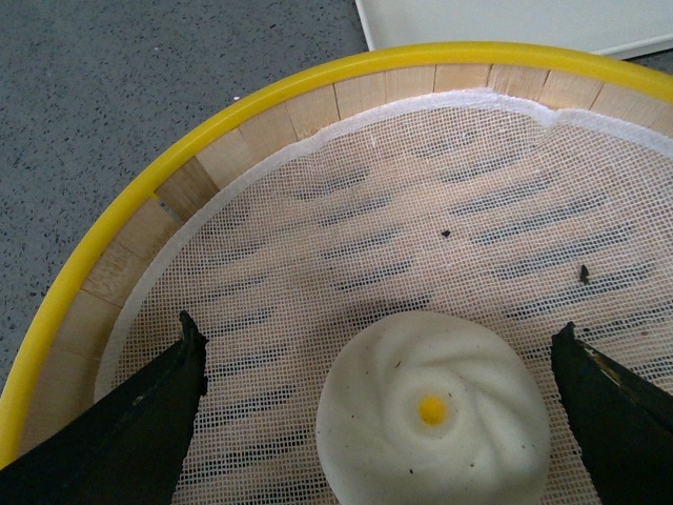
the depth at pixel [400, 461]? about 0.089 m
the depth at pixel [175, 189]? about 0.135 m
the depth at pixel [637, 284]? about 0.127 m
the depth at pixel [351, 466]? about 0.093 m
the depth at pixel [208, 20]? about 0.265 m
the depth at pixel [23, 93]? about 0.263 m
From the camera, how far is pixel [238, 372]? about 0.135 m
